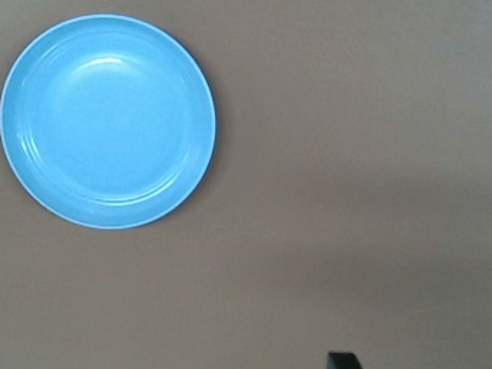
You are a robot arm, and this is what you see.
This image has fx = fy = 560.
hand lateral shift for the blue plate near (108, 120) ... left: 8 centimetres
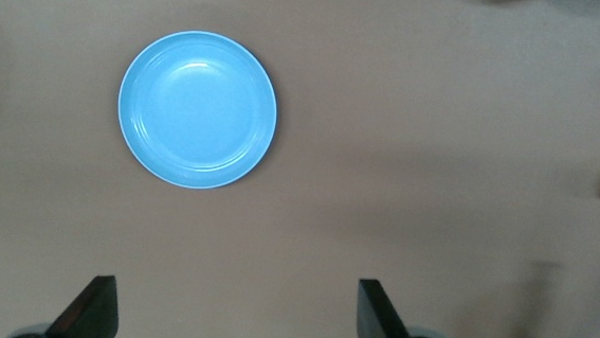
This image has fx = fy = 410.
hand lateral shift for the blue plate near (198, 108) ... left: 8 centimetres
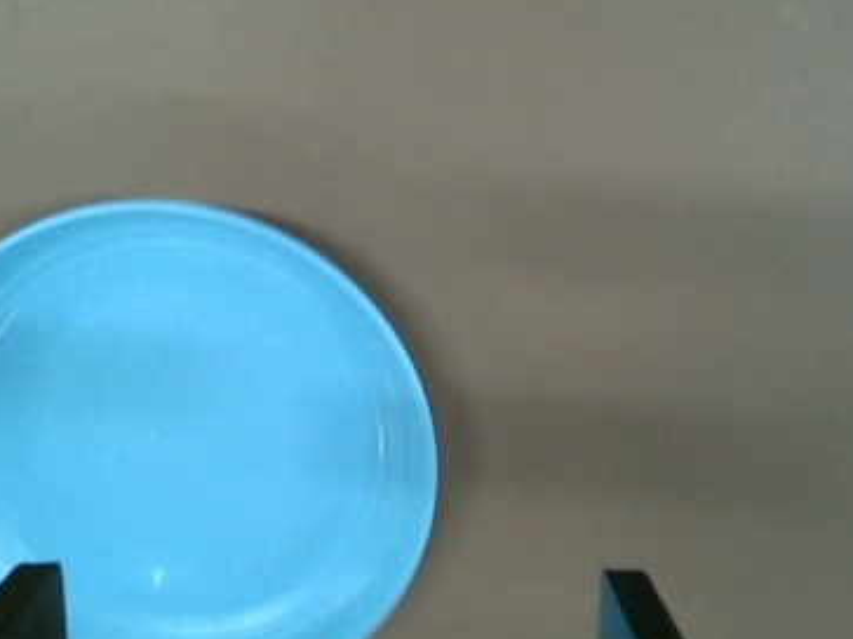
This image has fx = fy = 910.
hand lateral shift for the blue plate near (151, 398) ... left: 8 centimetres
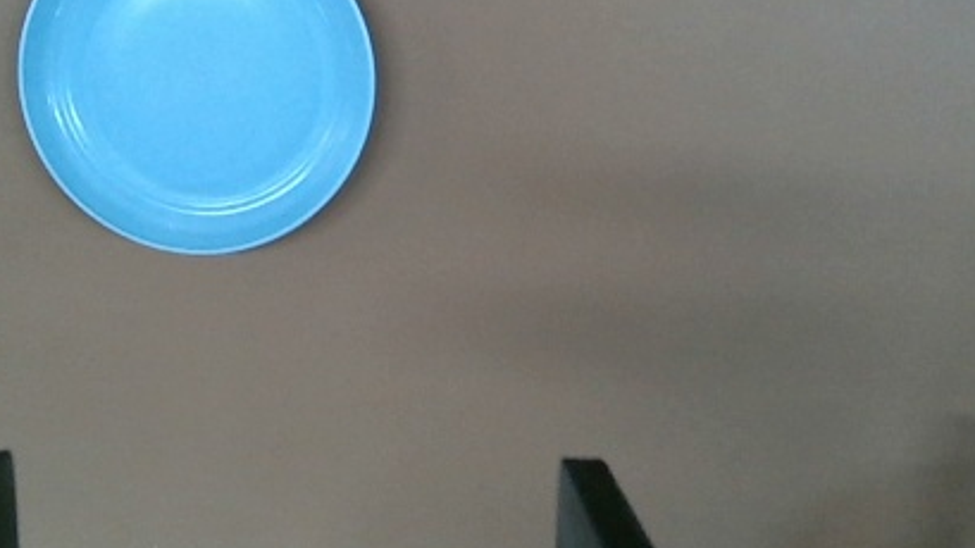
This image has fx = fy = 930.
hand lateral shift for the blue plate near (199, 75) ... left: 8 centimetres
